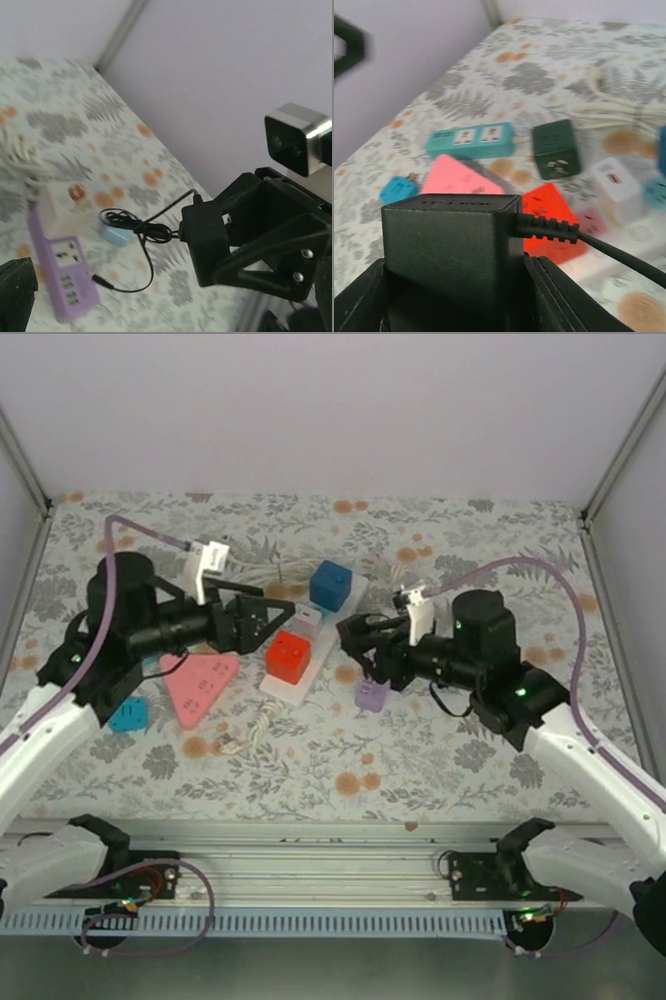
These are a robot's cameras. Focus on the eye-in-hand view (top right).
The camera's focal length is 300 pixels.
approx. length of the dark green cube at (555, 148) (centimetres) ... 7.5
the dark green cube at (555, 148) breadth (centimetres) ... 5.2
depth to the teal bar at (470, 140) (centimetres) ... 49.5
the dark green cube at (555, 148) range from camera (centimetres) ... 37.2
